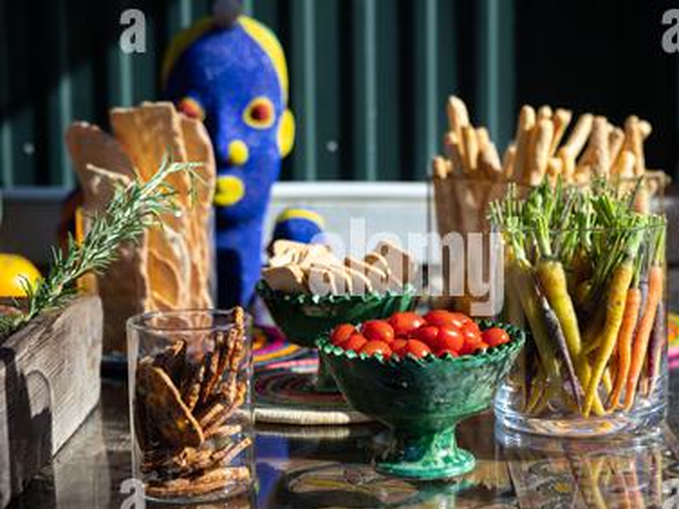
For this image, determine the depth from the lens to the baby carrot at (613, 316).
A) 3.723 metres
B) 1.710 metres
B)

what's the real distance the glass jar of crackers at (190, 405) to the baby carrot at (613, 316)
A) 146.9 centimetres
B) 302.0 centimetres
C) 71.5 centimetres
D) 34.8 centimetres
D)

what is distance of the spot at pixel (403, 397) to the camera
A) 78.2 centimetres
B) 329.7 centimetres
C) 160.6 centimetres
C)

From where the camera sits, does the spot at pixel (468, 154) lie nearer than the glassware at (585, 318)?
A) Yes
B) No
B)

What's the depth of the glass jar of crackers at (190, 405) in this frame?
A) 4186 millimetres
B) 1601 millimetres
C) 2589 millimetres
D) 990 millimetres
B)

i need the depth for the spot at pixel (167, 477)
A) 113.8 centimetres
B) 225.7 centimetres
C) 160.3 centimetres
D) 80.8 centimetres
C)

